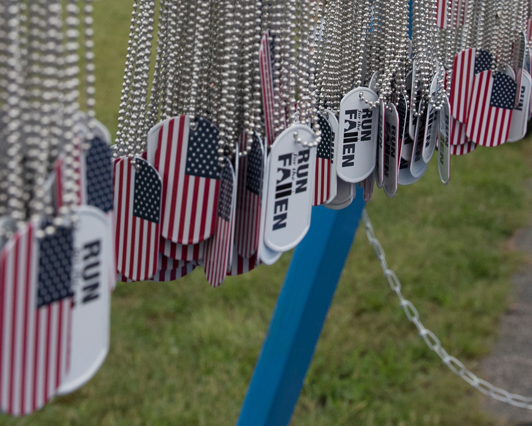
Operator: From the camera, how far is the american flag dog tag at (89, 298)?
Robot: 10 in
